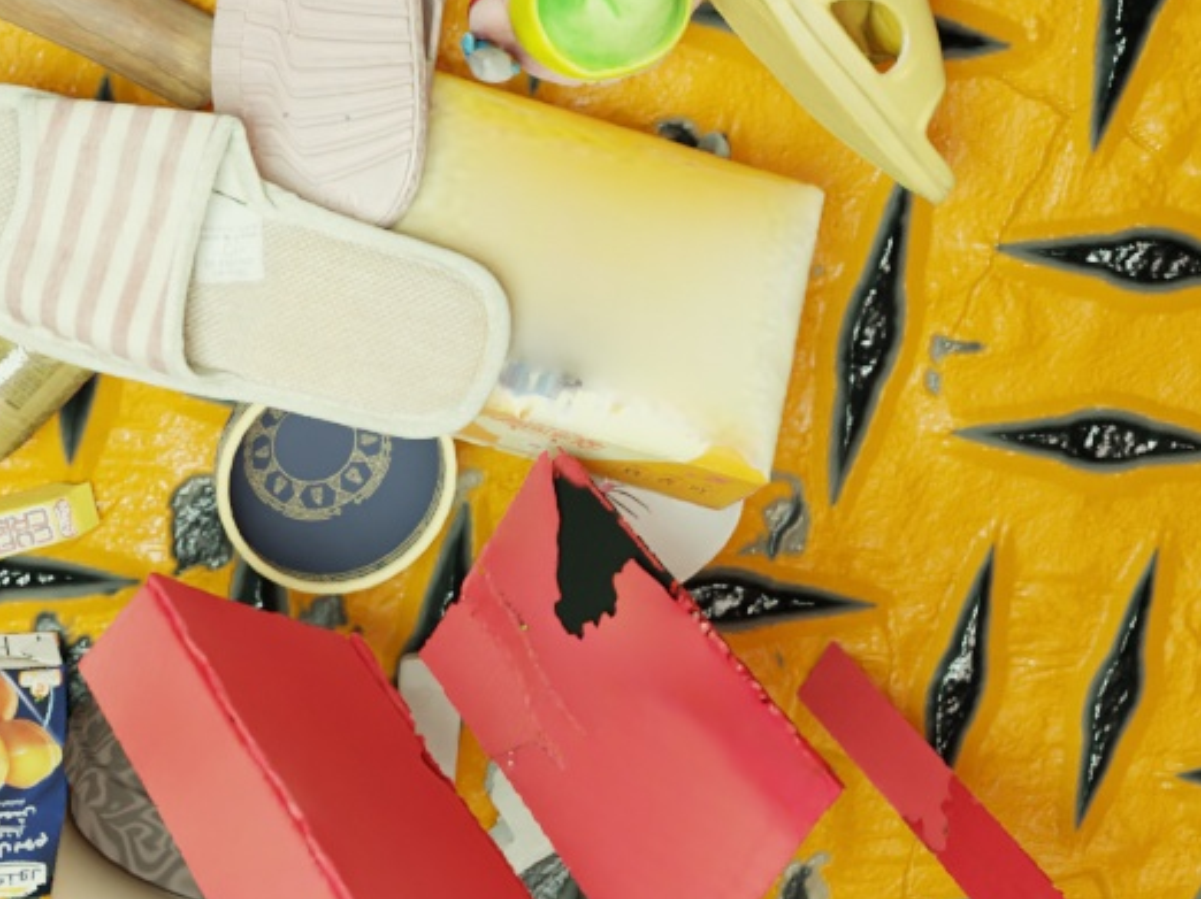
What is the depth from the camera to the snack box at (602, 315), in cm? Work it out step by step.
Edges: (397, 226), (797, 337)
Physical span parallel to the image plane ≈ 18.4 cm
Apparent span = √((797 - 397)² + (337 - 226)²) = 415 px
Focal length ≈ 2110 px
Distance = focal length · physical span / apparent span = 2110 · 18.4 / 415 = 93.6 cm
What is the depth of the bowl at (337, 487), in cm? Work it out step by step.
Edges: (216, 495), (455, 495)
Physical span parallel to the image plane ≈ 11.3 cm
Apparent span = 455 - 216 = 239 px
Distance = focal length · physical span / apparent span = 2110 · 11.3 / 239 = 99.8 cm
